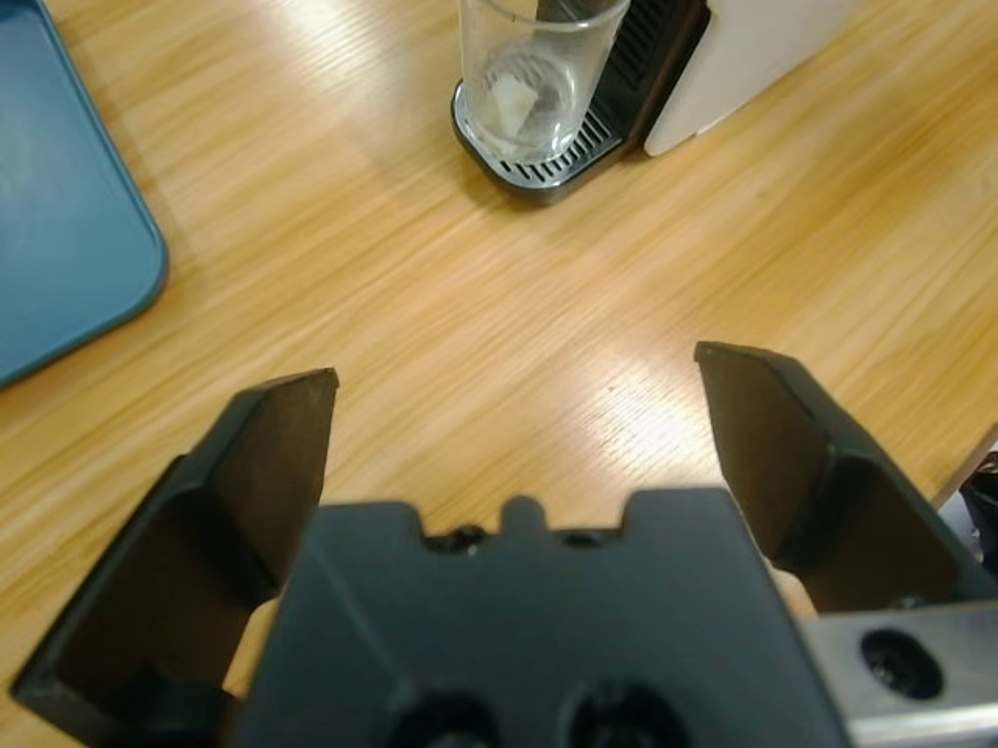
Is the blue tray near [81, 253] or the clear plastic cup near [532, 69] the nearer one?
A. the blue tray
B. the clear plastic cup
B. the clear plastic cup
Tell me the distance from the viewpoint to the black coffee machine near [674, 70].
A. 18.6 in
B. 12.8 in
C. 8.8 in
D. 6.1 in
C. 8.8 in
